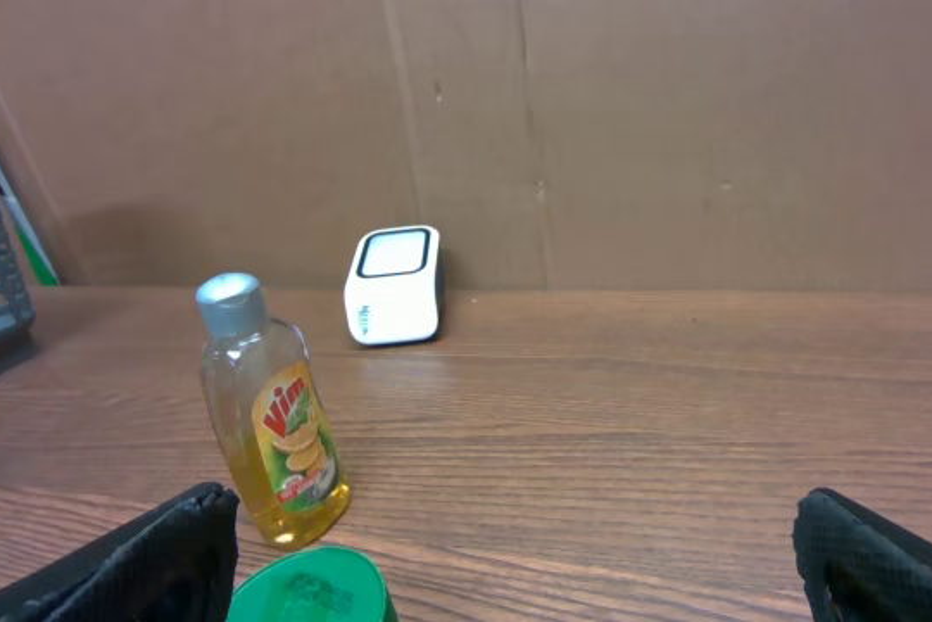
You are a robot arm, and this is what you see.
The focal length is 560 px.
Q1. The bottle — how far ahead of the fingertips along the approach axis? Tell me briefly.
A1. To be level with the bottle, the gripper must still advance 0.179m.

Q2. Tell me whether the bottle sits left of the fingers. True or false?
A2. true

